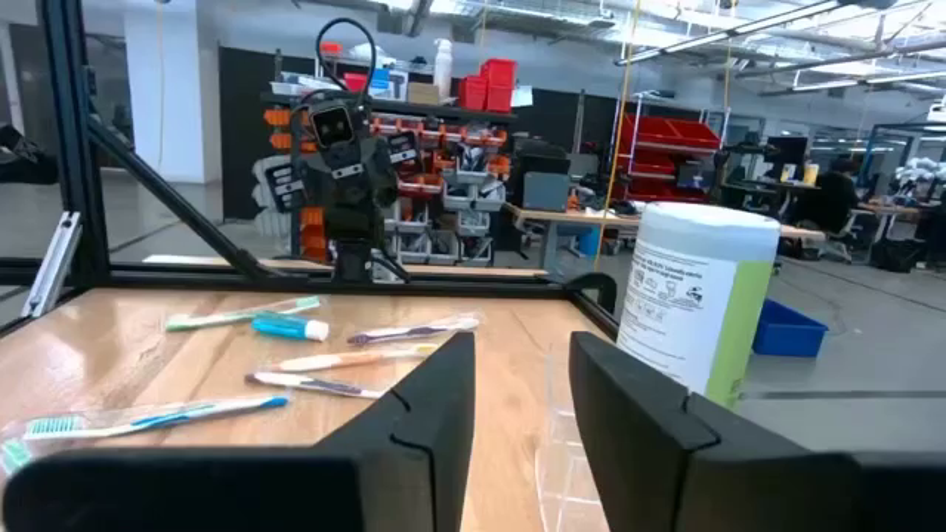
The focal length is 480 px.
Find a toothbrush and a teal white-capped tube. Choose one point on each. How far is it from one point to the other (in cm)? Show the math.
Toothbrush: pixel (67, 427), depth: about 36.7 cm
Teal white-capped tube: pixel (274, 324), depth: about 57.6 cm
Offset across the image: about 9.3 cm
Depth offset = 57.6 - 36.7 = 20.9 cm
Straight-line distance = sqrt(offset across the image^2 + depth offset^2) = sqrt(9.3^2 + 20.9^2) = 22.9 cm
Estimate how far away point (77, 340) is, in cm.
51.0
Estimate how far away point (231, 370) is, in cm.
48.6
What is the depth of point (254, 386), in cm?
46.1
